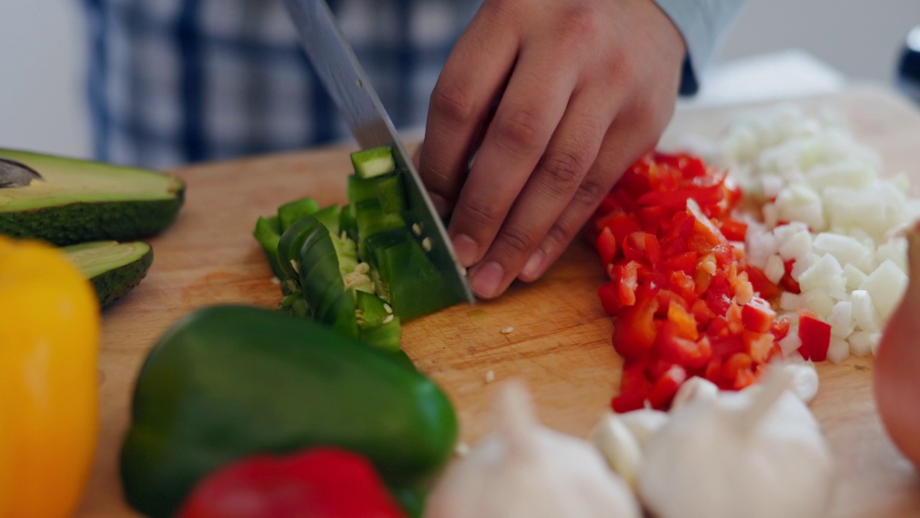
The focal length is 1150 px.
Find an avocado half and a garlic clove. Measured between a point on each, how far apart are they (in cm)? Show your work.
Avocado half: pixel (111, 266), depth: about 45.1 cm
Garlic clove: pixel (617, 446), depth: about 37.3 cm
Difference in the image plane: about 19.6 cm
Depth difference = 45.1 - 37.3 = 7.8 cm
Distance = sqrt(difference in the image plane^2 + depth difference^2) = sqrt(19.6^2 + 7.8^2) = 21.1 cm
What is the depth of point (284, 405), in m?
0.355
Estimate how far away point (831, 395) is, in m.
0.426
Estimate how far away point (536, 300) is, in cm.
47.8
